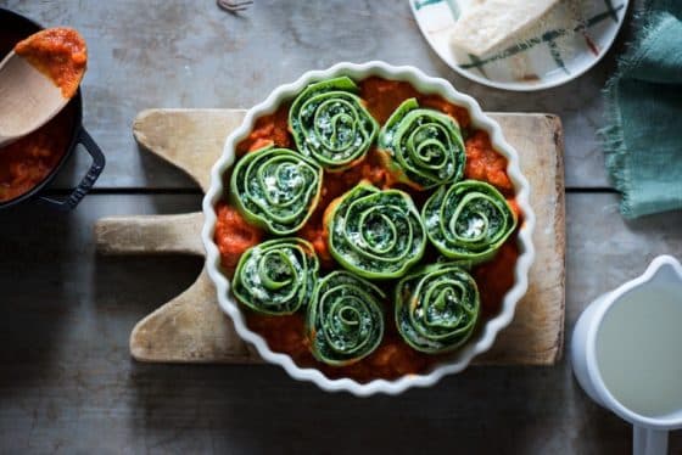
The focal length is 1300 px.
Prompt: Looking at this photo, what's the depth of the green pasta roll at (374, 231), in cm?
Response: 106.1

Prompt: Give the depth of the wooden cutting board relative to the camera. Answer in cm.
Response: 114.5

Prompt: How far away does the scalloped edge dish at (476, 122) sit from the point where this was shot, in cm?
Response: 109.5

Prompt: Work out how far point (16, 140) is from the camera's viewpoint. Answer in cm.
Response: 111.0

